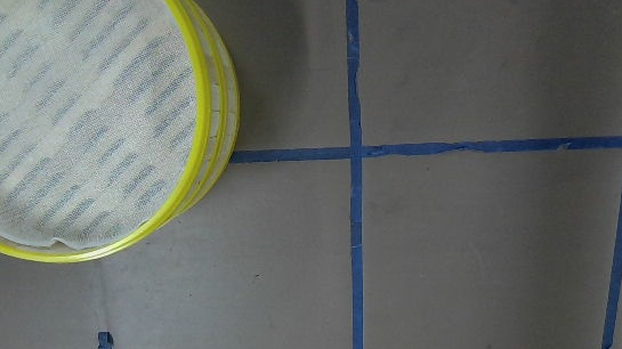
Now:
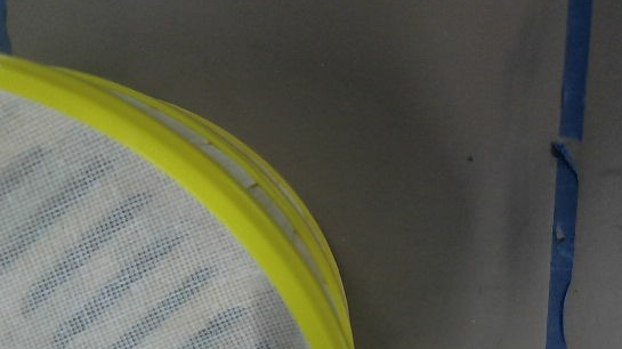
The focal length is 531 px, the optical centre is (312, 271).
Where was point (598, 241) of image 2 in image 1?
[372, 40]
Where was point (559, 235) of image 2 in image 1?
[350, 37]
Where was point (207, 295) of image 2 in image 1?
[147, 29]
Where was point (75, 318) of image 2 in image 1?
[92, 42]
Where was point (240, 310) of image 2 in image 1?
[161, 36]
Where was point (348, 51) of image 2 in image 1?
out of view
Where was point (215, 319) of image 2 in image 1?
[151, 41]
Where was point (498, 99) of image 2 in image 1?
out of view
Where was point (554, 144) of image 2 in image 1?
out of view
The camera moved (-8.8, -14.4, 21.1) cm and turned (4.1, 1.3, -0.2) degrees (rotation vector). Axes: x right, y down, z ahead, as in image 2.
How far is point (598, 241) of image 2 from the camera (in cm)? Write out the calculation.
Match in image 1: (372, 40)
Lens distortion: small
With the camera's turn undone = (372, 40) rotated by (-4.1, -1.3, 0.2) degrees = (359, 85)
Shift in x = 359 - 598 = -239 px
Pixels from centre = 359 - 312 = 47 px
Depth = (focal length * move right - pixels from centre * move ahead) / shift = (531 * (-8.8) - 47 * 21.1) / (-239) = (-4672.8 - 991.7) / (-239) = -5664.5 / (-239) = 23.7 cm
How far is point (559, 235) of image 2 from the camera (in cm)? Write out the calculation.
Match in image 1: (350, 37)
Lens distortion: small
With the camera's turn undone = (350, 37) rotated by (-4.1, -1.3, 0.2) degrees = (338, 81)
Shift in x = 338 - 559 = -221 px
Pixels from centre = 338 - 312 = 26 px
Depth = (focal length * move right - pixels from centre * move ahead) / shift = (531 * (-8.8) - 26 * 21.1) / (-221) = (-4672.8 - 548.6) / (-221) = -5221.4 / (-221) = 23.6 cm
